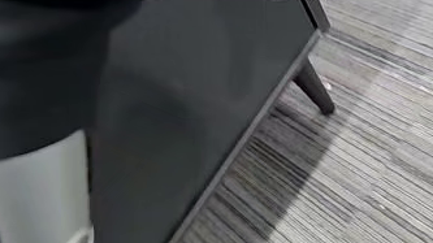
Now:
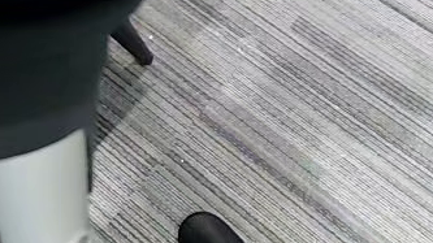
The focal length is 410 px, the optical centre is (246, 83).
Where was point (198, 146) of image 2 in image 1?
[396, 190]
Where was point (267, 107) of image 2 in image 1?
out of view
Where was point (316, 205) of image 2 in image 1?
out of view
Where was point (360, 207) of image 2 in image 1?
out of view
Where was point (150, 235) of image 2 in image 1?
out of view
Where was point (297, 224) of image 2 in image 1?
out of view
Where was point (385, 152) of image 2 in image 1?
out of view
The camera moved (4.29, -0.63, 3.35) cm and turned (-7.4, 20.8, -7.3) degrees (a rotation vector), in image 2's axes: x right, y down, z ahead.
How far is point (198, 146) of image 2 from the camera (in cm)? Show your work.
Match in image 1: (396, 190)
Lens distortion: small
Without the rotation = (396, 190) rotated by (7.4, -20.8, 7.3) degrees = (229, 138)
Shift in x = 229 - 198 = 31 px
Pixels from centre = 229 - 246 = -17 px
Depth = (focal length * move right - pixels from centre * move ahead) / shift = (410 * 4.29 - (-17) * 3.35) / 31 = (1758.9 - (-56.95)) / 31 = 1815.85 / 31 = 58.6 cm
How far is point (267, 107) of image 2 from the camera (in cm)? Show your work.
Match in image 1: out of view, so can't triangulate
Depth ≈ 60.0 cm
